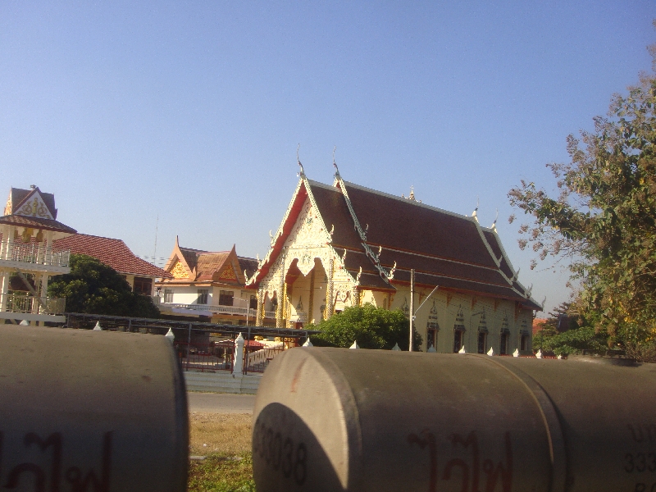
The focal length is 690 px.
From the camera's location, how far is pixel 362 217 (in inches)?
1217

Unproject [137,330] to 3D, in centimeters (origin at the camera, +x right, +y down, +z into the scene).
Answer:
(-731, 322, 2625)

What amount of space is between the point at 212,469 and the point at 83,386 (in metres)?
5.05

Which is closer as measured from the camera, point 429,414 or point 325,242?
point 429,414

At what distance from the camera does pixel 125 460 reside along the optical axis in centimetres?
307

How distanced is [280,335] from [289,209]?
8.65 metres

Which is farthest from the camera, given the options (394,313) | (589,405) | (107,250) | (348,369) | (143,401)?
(107,250)

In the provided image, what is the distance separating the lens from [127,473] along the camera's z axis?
305 centimetres

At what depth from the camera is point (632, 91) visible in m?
14.2

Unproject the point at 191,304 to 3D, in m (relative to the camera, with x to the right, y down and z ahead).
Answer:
(-8.40, 3.61, 42.12)

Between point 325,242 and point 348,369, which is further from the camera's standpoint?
point 325,242

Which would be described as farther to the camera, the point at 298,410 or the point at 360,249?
the point at 360,249

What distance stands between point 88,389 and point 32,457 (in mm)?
401

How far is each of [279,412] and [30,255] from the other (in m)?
26.8

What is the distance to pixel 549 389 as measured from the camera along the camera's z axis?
4523 mm

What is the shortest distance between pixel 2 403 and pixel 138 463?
652 mm

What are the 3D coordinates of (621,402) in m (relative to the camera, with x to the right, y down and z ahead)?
(2.05, 1.09, 4.78)

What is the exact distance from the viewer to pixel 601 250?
14195 millimetres

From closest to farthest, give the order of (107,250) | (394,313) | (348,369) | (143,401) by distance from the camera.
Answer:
(143,401) < (348,369) < (394,313) < (107,250)

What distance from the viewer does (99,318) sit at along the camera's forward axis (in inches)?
942

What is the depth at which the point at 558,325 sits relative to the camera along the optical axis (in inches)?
1725

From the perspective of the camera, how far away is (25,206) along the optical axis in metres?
29.7

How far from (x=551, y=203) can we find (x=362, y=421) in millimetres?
12786
